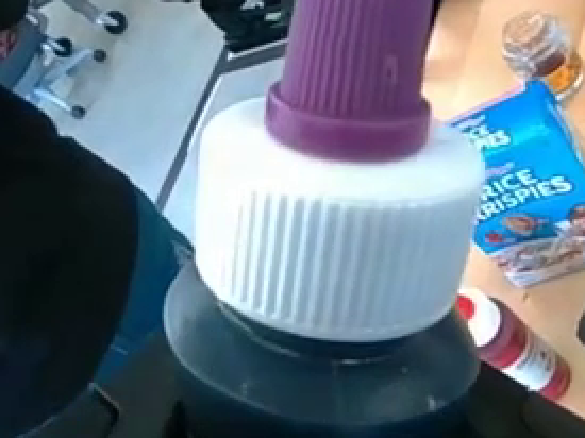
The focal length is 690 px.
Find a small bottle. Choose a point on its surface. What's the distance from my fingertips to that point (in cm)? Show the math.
Where the fingertips would meet: at (293, 333), depth ≈ 10.9 cm
Small bottle: at (543, 60), depth ≈ 46.8 cm
Forward = object depth - fingertip depth = 46.8 - 10.9 = 35.9 cm
Right of the fingertips ≈ 20.5 cm
Down from the fingertips ≈ -12.4 cm
Distance = √(forward² + right² + down²) = √(35.9² + 20.5² + (-12.4)²) = 43.2 cm
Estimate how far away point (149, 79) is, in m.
3.155
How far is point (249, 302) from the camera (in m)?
0.061
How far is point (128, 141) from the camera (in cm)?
297.2
